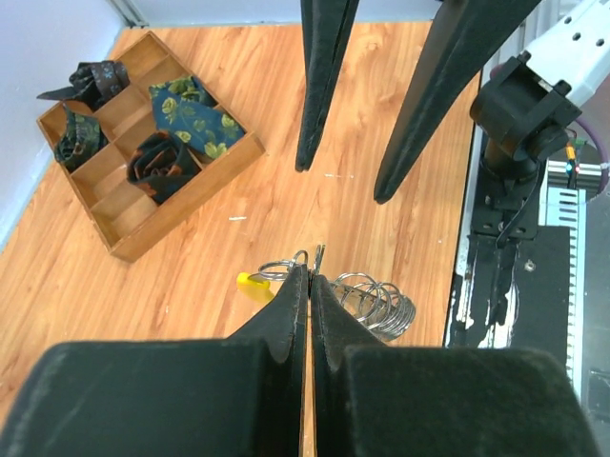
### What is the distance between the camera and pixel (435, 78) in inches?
3.9 inches.

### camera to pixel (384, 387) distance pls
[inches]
1.3 inches.

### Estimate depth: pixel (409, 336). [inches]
16.5 inches.

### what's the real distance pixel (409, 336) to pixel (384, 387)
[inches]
16.3 inches.

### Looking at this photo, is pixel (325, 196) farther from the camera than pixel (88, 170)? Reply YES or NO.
NO.

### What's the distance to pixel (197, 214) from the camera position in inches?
21.7 inches.

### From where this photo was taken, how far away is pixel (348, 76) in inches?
22.9 inches.

